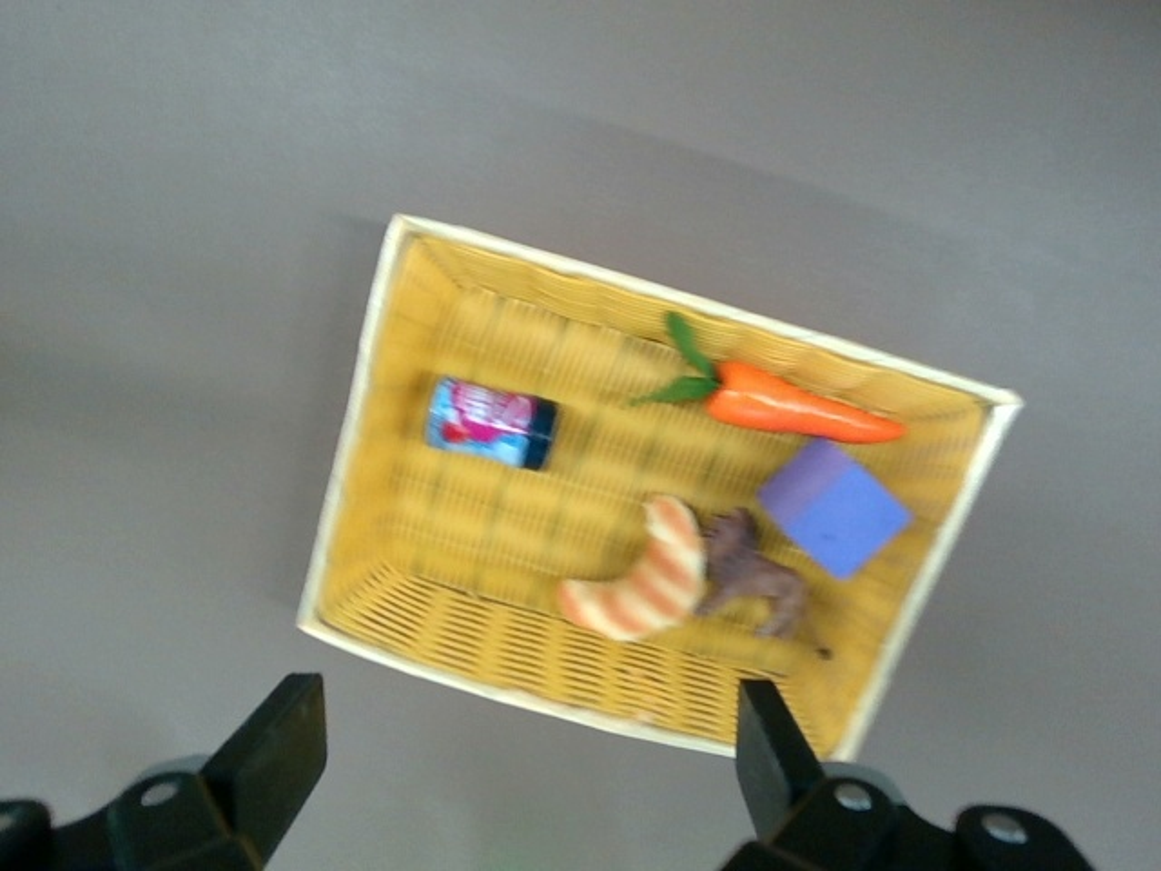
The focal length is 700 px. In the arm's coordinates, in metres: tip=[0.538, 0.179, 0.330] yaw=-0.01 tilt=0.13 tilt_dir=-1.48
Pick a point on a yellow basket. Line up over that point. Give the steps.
Yellow basket: at (445, 552)
Where the gripper would land: (556, 421)
Error right in the image ≈ -0.084 m
Error up in the image ≈ -0.105 m
Image right, in the arm's axes = (cos(yaw), sin(yaw)) = (cos(-0.01), sin(-0.01)) = (1.000, -0.010)
Image up, in the arm's axes = (-sin(yaw), cos(yaw)) = (0.010, 1.000)
Move = error right × image right + error up × image up = -0.084 × (1.000, -0.010) + (-0.105) × (0.010, 1.000) = (-0.085, -0.104) m
New position = tip + move = (0.538, 0.179) + (-0.085, -0.104) = (0.453, 0.075) m
Distance to move = √((-0.085)² + (-0.104)²) = 0.134 m
Lined up already (within 0.02 m)? 0.134 ≥ 0.02, so no
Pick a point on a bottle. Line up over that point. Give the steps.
Bottle: at (474, 418)
Where the gripper would land: (556, 421)
Error right in the image ≈ -0.050 m
Error up in the image ≈ 0.005 m
Image right, in the arm's axes = (cos(yaw), sin(yaw)) = (cos(-0.01), sin(-0.01)) = (1.000, -0.010)
Image up, in the arm's axes = (-sin(yaw), cos(yaw)) = (0.010, 1.000)
Move = error right × image right + error up × image up = -0.050 × (1.000, -0.010) + 0.005 × (0.010, 1.000) = (-0.050, 0.005) m
New position = tip + move = (0.538, 0.179) + (-0.050, 0.005) = (0.488, 0.184) m
Distance to move = √((-0.050)² + 0.005²) = 0.050 m
Lined up already (within 0.02 m)? 0.050 ≥ 0.02, so no
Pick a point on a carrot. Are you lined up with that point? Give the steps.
Carrot: at (748, 398)
Where the gripper would land: (556, 421)
Error right in the image ≈ 0.122 m
Error up in the image ≈ 0.012 m
Image right, in the arm's axes = (cos(yaw), sin(yaw)) = (cos(-0.01), sin(-0.01)) = (1.000, -0.010)
Image up, in the arm's axes = (-sin(yaw), cos(yaw)) = (0.010, 1.000)
Move = error right × image right + error up × image up = 0.122 × (1.000, -0.010) + 0.012 × (0.010, 1.000) = (0.122, 0.011) m
New position = tip + move = (0.538, 0.179) + (0.122, 0.011) = (0.660, 0.190) m
Distance to move = √(0.122² + 0.011²) = 0.122 m
Lined up (within 0.02 m)? 0.122 ≥ 0.02, so no
